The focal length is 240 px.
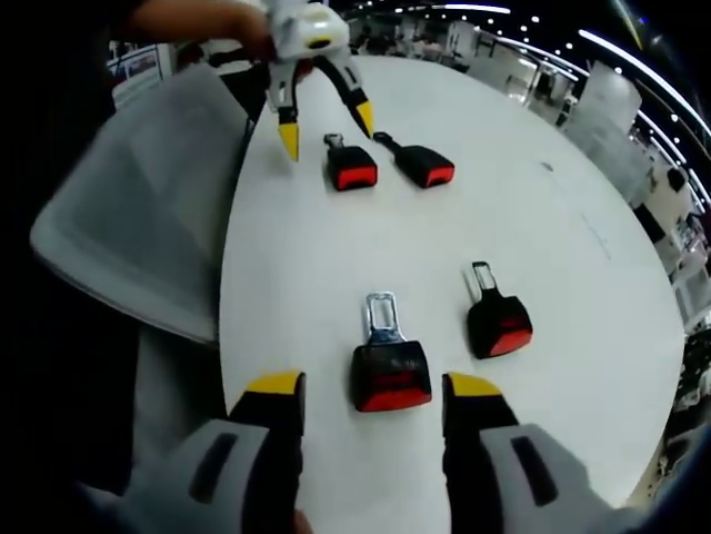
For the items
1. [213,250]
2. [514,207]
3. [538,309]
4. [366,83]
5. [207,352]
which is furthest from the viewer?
[366,83]

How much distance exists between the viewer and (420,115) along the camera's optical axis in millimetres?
417

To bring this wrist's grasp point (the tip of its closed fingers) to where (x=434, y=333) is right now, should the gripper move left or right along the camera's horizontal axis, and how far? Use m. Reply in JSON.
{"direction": "right", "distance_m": 0.053}

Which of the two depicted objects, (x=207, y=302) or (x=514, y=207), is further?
(x=514, y=207)

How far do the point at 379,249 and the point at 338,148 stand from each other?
0.15 metres

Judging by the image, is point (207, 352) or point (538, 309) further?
point (538, 309)

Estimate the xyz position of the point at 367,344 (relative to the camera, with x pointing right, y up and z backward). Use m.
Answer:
(0.003, -0.053, -0.168)

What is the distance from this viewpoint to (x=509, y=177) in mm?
313

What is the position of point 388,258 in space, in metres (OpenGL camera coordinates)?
(0.023, 0.013, -0.211)

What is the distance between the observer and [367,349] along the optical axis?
148 millimetres

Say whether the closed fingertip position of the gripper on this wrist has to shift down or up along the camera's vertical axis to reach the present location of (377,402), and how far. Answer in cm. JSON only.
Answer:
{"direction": "down", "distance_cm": 1.9}

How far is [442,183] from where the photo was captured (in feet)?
0.89

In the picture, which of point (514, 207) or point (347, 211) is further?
point (514, 207)

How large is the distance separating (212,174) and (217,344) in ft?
0.71

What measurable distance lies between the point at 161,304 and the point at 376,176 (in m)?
0.24

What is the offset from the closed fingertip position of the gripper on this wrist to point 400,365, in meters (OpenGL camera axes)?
(0.020, 0.003, -0.015)

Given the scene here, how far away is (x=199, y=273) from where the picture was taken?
7.36 inches

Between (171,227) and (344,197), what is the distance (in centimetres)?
18.4

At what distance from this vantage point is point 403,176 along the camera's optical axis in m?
0.28

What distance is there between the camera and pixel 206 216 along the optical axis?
0.22m

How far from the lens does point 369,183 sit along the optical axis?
253 mm

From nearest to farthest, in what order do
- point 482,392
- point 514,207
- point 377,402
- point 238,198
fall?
point 482,392 → point 377,402 → point 238,198 → point 514,207

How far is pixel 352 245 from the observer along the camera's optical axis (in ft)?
0.71

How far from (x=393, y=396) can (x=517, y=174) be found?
407mm

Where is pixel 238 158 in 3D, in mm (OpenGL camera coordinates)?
(-204, 186, -313)

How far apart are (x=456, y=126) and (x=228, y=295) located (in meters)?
0.51

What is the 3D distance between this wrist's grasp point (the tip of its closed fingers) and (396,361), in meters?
0.02
